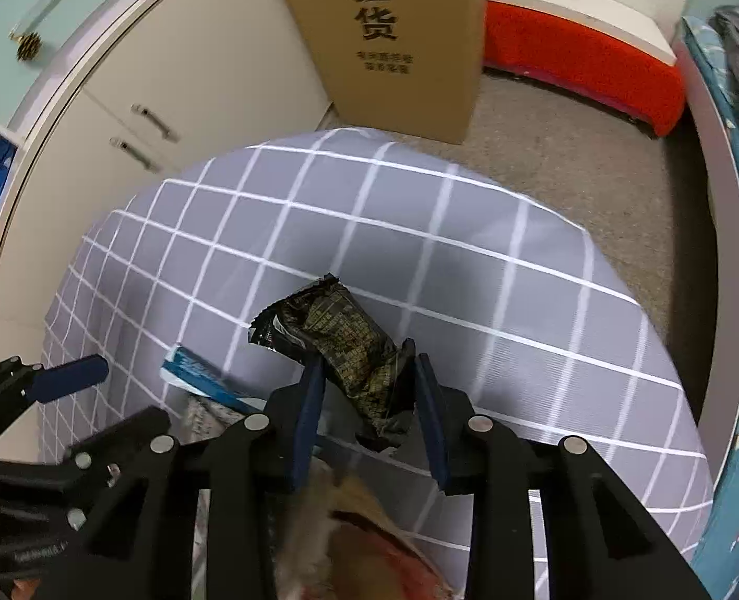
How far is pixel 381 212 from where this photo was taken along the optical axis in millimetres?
149

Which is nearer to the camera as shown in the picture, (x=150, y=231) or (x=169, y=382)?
(x=169, y=382)

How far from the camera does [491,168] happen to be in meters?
0.87

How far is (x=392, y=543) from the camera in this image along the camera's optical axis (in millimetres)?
90

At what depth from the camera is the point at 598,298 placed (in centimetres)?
12.0

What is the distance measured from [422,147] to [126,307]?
3.145 feet

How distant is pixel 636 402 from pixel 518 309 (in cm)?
7.9

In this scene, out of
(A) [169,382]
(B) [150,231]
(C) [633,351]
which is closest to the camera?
(C) [633,351]

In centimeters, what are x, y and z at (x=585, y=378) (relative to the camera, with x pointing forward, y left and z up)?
(11.5, -9.4, -3.6)

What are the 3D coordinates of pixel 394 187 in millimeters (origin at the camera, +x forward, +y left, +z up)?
(150, -12, 55)

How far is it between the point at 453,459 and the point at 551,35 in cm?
113.7

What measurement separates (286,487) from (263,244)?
0.12 metres

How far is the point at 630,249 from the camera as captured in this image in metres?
0.73

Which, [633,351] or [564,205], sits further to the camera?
[564,205]

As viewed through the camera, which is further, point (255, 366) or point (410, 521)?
point (255, 366)

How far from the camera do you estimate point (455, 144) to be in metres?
0.91

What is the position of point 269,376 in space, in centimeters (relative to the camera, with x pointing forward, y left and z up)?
(14.5, 4.7, -3.7)

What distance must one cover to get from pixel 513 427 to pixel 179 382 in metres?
0.16

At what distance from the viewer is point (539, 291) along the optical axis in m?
0.13

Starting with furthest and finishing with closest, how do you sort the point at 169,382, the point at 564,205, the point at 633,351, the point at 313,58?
the point at 564,205 > the point at 313,58 > the point at 169,382 > the point at 633,351

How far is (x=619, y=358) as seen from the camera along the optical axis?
11.2 cm

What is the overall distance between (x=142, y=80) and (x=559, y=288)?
25.36 inches

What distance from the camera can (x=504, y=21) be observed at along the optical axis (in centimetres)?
63.8
